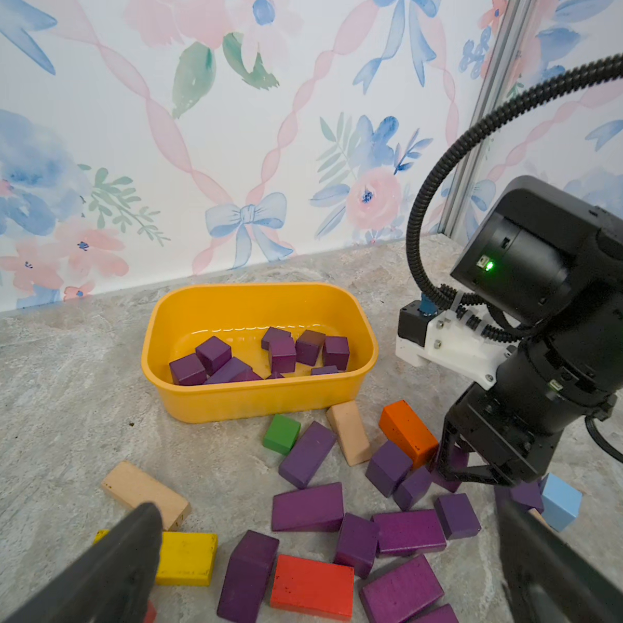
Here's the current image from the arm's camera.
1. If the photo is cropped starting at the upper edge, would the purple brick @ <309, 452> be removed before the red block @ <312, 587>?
Yes.
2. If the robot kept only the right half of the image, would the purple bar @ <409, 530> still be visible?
Yes.
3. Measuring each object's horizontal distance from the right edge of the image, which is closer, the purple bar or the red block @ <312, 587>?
The purple bar.
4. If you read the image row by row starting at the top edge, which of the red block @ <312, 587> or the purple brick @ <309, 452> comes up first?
The purple brick.
